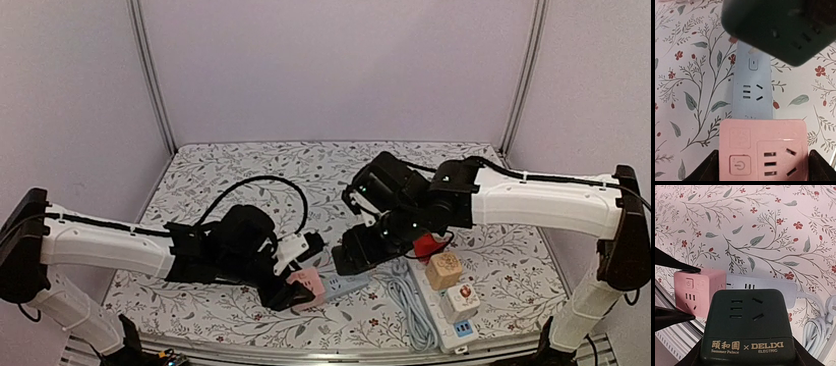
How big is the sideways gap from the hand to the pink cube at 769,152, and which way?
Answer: right by 3 mm
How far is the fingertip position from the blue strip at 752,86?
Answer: 88 mm
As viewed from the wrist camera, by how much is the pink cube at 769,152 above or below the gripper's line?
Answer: up by 14 mm
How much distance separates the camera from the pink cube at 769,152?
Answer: 83 mm
